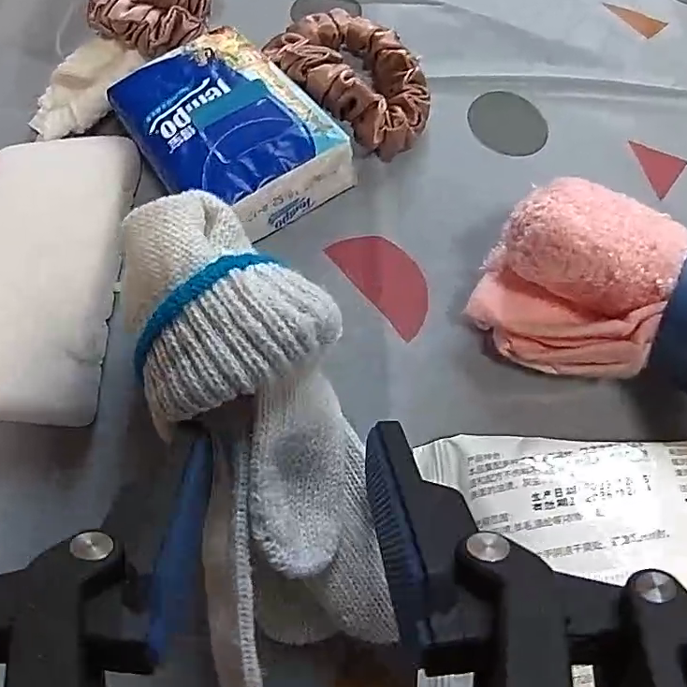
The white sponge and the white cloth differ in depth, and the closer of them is the white sponge.
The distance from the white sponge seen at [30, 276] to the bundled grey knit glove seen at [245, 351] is 0.093 metres.
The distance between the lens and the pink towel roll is 0.118 metres.
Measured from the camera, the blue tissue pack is 0.170 metres away.
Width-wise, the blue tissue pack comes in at 0.053 metres.
